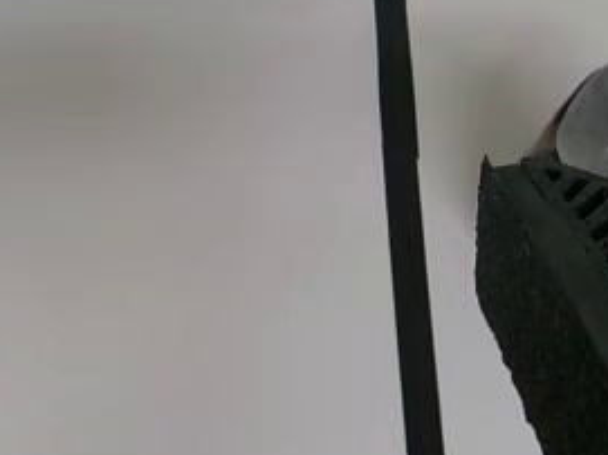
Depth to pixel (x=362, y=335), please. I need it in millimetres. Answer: 445
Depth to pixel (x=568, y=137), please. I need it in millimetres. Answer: 354
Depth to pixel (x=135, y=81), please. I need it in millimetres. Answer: 475
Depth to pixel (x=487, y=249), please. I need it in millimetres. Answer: 114
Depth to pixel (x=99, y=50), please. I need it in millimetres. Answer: 479
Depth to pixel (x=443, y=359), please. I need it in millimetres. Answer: 446
